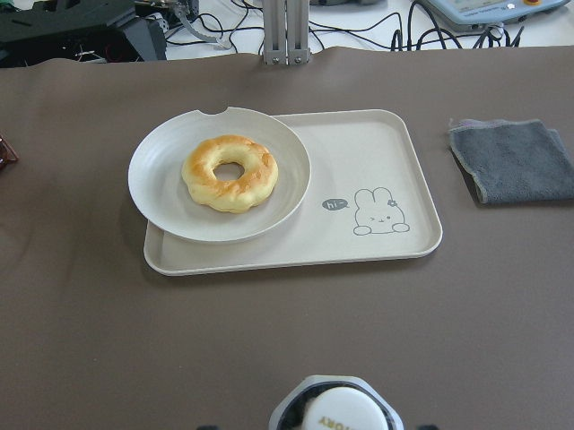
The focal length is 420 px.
**Question:** What depth would a depth sensor at the camera report for the spot at (408, 362)?
a) 8.1 inches
b) 14.3 inches
c) 25.2 inches
**Answer:** b)

**Question:** Can you tell how far the spot at (469, 174) is from the camera?
a) 9.8 inches
b) 19.3 inches
**Answer:** b)

**Question:** Estimate the distance from the camera to the spot at (360, 60).
a) 52.7 inches
b) 112.7 inches
c) 24.6 inches
**Answer:** c)

**Question:** The spot at (462, 204) or the spot at (117, 338), which one's closer?
a) the spot at (117, 338)
b) the spot at (462, 204)
**Answer:** a)

**Question:** So how far away from us is the spot at (202, 179) in this picture?
a) 37.4 inches
b) 17.4 inches
c) 3.7 inches
d) 8.1 inches
**Answer:** b)

**Question:** For this image, determine the depth of the spot at (12, 332).
a) 8.5 inches
b) 4.7 inches
c) 15.3 inches
d) 27.4 inches
**Answer:** c)

**Question:** Based on this photo, what's the distance between the spot at (117, 338) and the spot at (469, 174)?
a) 33.4 inches
b) 16.4 inches
**Answer:** b)

